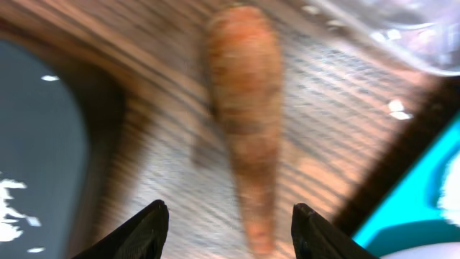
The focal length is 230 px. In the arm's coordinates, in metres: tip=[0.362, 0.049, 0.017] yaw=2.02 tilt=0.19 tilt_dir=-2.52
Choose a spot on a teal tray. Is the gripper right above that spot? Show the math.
Teal tray: at (406, 225)
Spot straight below the gripper: (230, 184)
Offset right in the image ≈ 0.090 m
Offset up in the image ≈ -0.019 m
Image right, in the arm's axes = (cos(yaw), sin(yaw)) = (cos(2.02), sin(2.02)) = (-0.434, 0.901)
Image up, in the arm's axes = (-sin(yaw), cos(yaw)) = (-0.901, -0.434)
Move = offset right × image right + offset up × image up = 0.090 × (-0.434, 0.901) + (-0.019) × (-0.901, -0.434) = (-0.022, 0.089) m
Target = tip + move = (0.362, 0.049) + (-0.022, 0.089) = (0.340, 0.138) m
Length of the move = √((-0.022)² + 0.089²) = 0.092 m
Lined up (within 0.02 m)? 0.092 ≥ 0.02, so no
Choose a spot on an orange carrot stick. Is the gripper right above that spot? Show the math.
Orange carrot stick: at (243, 46)
Spot straight below the gripper: (230, 184)
Offset right in the image ≈ 0.005 m
Offset up in the image ≈ 0.065 m
Image right, in the arm's axes = (cos(yaw), sin(yaw)) = (cos(2.02), sin(2.02)) = (-0.434, 0.901)
Image up, in the arm's axes = (-sin(yaw), cos(yaw)) = (-0.901, -0.434)
Move = offset right × image right + offset up × image up = 0.005 × (-0.434, 0.901) + 0.065 × (-0.901, -0.434) = (-0.061, -0.024) m
Target = tip + move = (0.362, 0.049) + (-0.061, -0.024) = (0.301, 0.025) m
Length of the move = √((-0.061)² + (-0.024)²) = 0.066 m
Lined up (within 0.02 m)? 0.066 ≥ 0.02, so no
